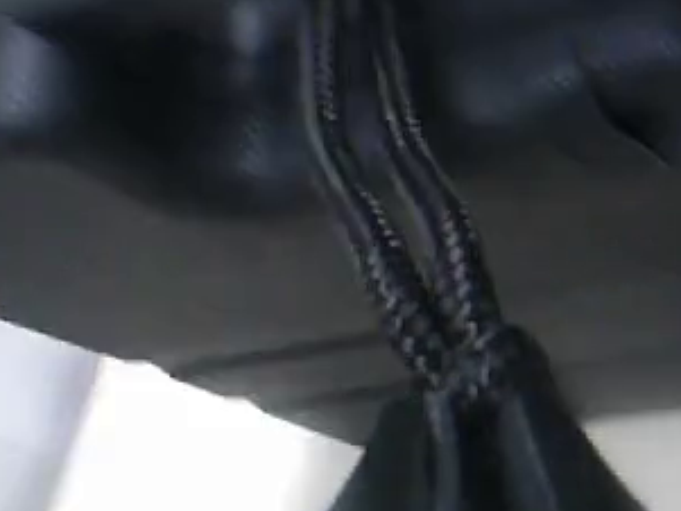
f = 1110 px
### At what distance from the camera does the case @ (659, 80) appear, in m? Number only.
0.149

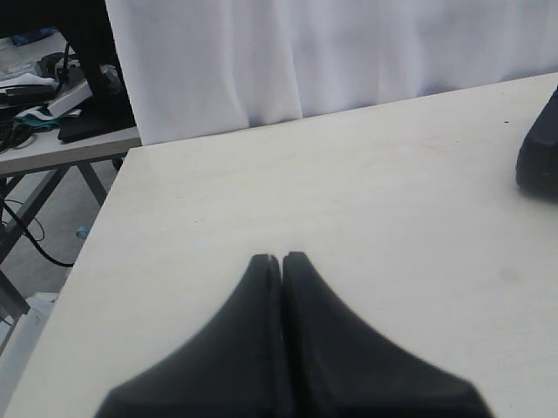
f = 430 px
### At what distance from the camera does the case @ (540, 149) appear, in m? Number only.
0.394

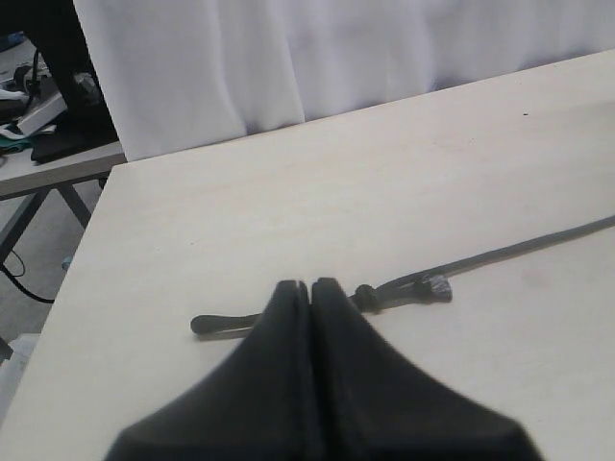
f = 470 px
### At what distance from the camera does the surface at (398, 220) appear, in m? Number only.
0.451

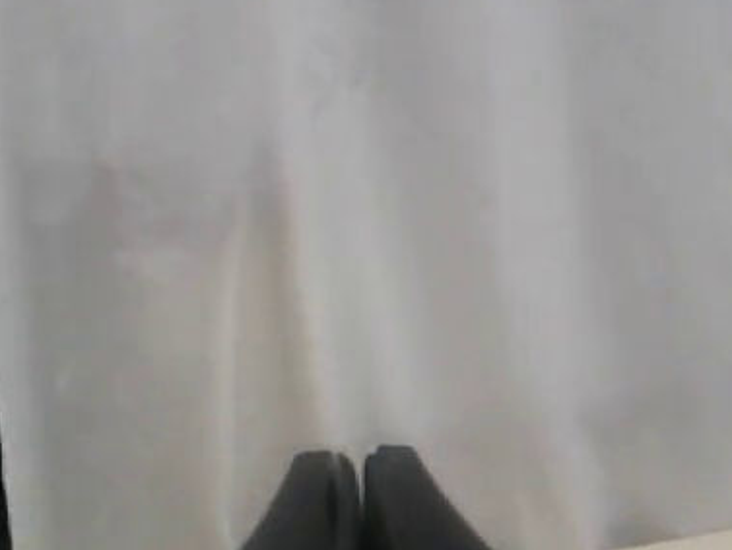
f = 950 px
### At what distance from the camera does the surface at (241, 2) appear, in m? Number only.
0.640

